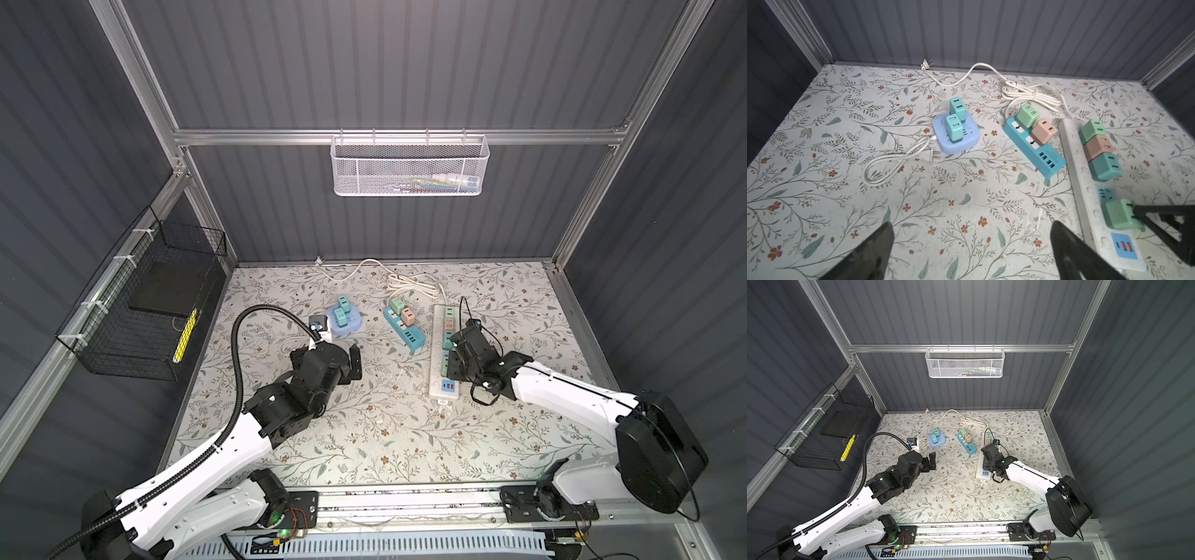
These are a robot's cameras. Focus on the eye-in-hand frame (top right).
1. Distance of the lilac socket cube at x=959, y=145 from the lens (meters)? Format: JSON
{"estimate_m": 0.348}
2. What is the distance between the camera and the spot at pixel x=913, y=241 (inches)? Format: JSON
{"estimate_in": 10.7}
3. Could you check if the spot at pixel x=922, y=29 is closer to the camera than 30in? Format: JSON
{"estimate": true}
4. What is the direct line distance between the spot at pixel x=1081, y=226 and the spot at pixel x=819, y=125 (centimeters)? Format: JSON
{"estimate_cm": 61.1}
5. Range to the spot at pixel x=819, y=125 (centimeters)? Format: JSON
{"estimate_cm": 37.5}
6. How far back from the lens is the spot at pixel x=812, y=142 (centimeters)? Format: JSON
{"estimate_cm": 34.9}
